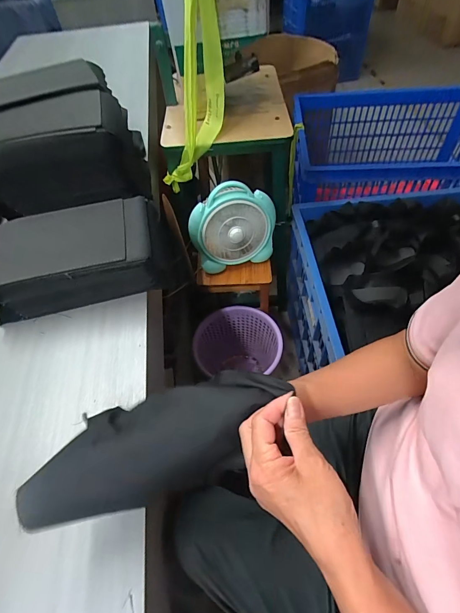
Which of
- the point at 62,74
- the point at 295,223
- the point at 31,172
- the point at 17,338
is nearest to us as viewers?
the point at 17,338

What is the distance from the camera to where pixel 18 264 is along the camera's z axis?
52.0 cm

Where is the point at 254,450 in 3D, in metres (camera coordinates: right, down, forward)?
(0.021, 0.122, 0.277)

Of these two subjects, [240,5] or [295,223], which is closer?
[240,5]

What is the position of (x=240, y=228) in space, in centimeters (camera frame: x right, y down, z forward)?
(2.7, -20.7, 88.2)

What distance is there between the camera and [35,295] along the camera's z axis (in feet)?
1.67

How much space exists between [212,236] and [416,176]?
31.72 inches

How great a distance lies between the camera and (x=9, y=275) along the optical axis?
50.6 cm

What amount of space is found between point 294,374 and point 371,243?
1.862ft

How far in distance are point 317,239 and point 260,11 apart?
0.54 metres

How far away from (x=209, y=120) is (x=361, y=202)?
49.3 centimetres

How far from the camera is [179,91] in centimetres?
96.1

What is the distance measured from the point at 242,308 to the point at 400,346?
691 millimetres

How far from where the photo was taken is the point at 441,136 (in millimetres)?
1575

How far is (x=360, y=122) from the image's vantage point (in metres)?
1.56

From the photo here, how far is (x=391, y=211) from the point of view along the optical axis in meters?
0.96

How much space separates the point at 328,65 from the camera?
4.729 ft

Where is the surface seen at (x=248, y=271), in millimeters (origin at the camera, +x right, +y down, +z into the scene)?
(56, -104, 973)

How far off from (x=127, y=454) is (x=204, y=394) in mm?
87

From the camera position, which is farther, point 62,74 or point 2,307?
point 62,74

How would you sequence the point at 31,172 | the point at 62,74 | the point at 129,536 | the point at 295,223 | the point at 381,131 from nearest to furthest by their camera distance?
1. the point at 129,536
2. the point at 31,172
3. the point at 62,74
4. the point at 295,223
5. the point at 381,131

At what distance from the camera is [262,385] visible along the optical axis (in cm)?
33.5

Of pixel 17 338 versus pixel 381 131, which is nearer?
pixel 17 338
